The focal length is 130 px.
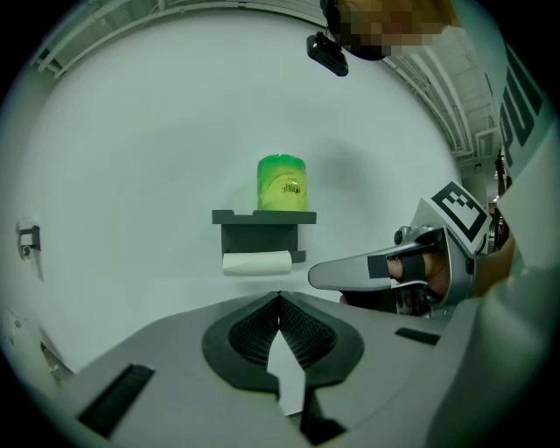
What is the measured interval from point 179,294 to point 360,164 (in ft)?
1.95

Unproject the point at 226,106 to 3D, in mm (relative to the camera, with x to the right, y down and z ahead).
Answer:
(-131, -292, 247)

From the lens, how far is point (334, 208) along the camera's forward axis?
0.33 meters

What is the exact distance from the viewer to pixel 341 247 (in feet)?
1.11

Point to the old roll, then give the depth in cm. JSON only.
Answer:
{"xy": [256, 262], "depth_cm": 19.1}

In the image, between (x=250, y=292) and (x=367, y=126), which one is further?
(x=367, y=126)

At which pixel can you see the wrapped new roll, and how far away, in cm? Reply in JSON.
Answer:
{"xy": [281, 184], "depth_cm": 19.9}

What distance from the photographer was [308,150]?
30.4 cm

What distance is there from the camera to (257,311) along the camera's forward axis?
0.07 metres

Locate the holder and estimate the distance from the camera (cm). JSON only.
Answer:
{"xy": [262, 230], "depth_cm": 28.2}

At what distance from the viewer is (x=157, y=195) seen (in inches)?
8.66

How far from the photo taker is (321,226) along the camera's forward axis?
32.0cm

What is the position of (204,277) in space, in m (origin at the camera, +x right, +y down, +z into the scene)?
(-0.162, 0.114, 0.252)

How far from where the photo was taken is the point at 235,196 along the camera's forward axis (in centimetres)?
26.6

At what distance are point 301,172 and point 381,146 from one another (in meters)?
0.43

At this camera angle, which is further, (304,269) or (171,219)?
(304,269)

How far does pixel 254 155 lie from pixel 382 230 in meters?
0.46

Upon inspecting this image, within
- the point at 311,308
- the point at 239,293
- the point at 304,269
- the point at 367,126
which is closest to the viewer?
the point at 311,308

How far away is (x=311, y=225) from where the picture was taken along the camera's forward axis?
313 mm

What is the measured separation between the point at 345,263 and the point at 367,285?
0.02 metres
